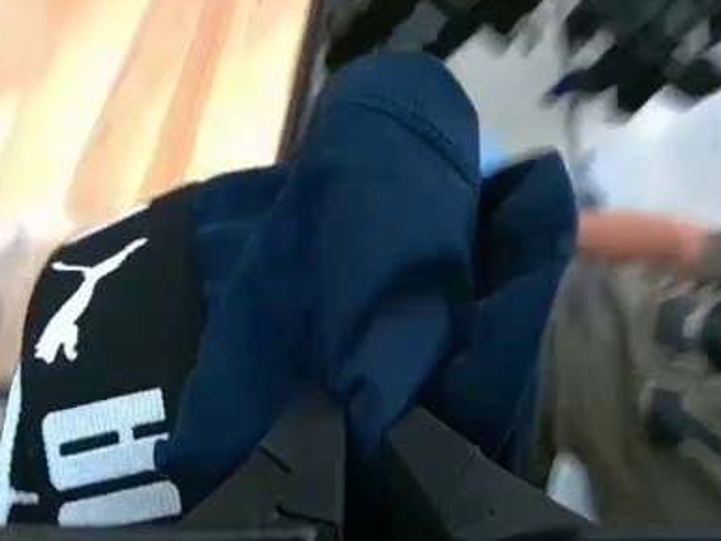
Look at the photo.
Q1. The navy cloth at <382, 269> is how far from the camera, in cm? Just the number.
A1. 10.4

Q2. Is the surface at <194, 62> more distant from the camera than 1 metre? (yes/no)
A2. No

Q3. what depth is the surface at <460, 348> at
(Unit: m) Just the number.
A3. 0.110

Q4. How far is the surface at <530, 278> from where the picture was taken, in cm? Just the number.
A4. 11.4

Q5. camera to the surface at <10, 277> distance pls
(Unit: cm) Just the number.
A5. 33.3

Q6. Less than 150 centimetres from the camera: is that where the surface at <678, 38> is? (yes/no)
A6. Yes

